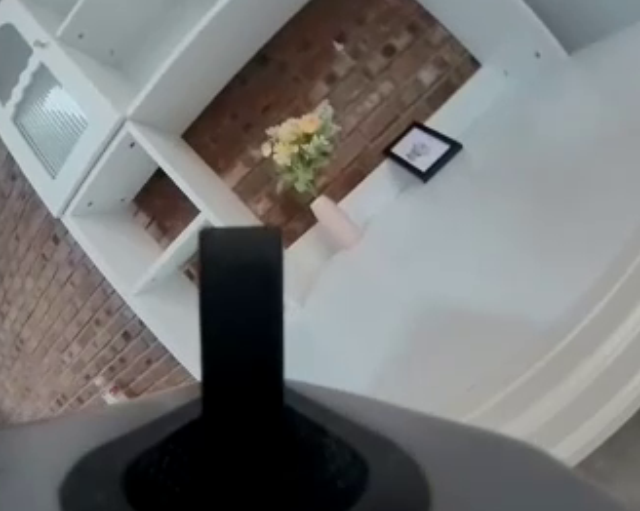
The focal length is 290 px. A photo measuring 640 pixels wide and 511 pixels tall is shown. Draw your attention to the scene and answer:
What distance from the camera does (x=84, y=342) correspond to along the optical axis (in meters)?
0.911

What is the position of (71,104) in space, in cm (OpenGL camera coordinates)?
(-50.1, 31.4, -42.3)

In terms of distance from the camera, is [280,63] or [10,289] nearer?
[280,63]

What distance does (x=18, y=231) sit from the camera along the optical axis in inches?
31.56

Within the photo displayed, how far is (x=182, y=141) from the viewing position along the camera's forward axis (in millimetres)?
648

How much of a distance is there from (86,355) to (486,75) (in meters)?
1.606

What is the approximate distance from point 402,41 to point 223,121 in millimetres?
538

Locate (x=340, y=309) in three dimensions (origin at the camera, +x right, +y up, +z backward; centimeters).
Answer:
(2.9, -7.5, -41.7)

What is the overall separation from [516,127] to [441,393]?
1.393 ft

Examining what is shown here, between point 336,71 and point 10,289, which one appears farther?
point 10,289

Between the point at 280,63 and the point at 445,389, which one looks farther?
the point at 280,63

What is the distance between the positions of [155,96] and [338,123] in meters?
0.460

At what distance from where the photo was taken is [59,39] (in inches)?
15.51

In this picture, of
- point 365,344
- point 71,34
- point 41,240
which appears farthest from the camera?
point 41,240

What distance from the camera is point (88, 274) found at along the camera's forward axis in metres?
0.844

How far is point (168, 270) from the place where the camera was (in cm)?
62.7

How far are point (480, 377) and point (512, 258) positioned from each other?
0.358 feet

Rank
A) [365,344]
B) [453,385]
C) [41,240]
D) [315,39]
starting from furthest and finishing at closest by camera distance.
1. [41,240]
2. [315,39]
3. [365,344]
4. [453,385]

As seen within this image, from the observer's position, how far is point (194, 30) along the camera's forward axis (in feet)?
1.342

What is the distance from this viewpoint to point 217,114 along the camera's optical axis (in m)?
0.724

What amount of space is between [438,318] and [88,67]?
788 millimetres

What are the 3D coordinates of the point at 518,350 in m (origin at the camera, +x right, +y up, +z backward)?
(0.121, -0.057, -0.167)

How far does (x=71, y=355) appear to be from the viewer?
93.1cm
